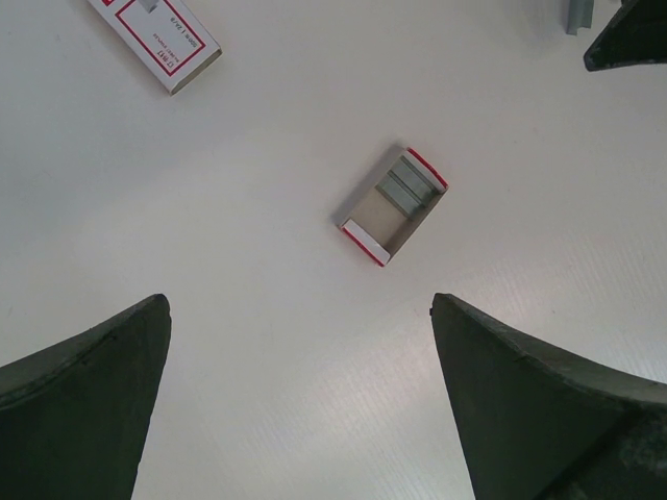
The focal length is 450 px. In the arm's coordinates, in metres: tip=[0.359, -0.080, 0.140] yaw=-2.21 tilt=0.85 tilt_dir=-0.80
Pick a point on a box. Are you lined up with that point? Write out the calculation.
Box: at (157, 25)
Going straight down, the gripper lands at: (265, 271)
Gap right in the image ~ -0.059 m
Gap up in the image ~ 0.138 m
Image right, in the arm's axes = (cos(yaw), sin(yaw)) = (cos(-2.21), sin(-2.21)) = (-0.597, -0.803)
Image up, in the arm's axes = (-sin(yaw), cos(yaw)) = (0.803, -0.597)
Move = gap right * image right + gap up * image up = -0.059 * (-0.597, -0.803) + 0.138 * (0.803, -0.597) = (0.146, -0.035) m
Target = tip + move = (0.359, -0.080) + (0.146, -0.035) = (0.505, -0.115) m
Distance to move = sqrt(0.146**2 + (-0.035)**2) = 0.150 m
Lined up (within 0.02 m)? 0.150 >= 0.02, so no
